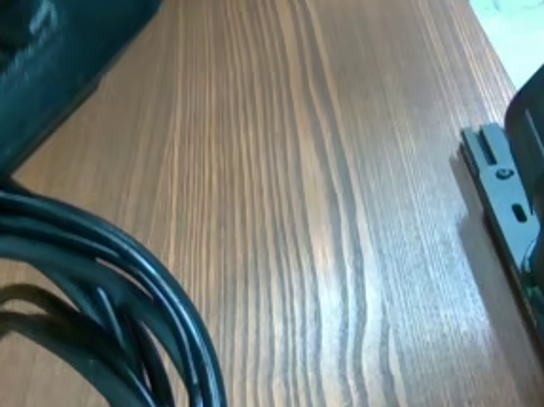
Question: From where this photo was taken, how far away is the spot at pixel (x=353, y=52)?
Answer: About 59.3 cm

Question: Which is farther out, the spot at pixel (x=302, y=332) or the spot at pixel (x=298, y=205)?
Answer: The spot at pixel (x=298, y=205)

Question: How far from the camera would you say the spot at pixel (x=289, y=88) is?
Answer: About 57.3 cm

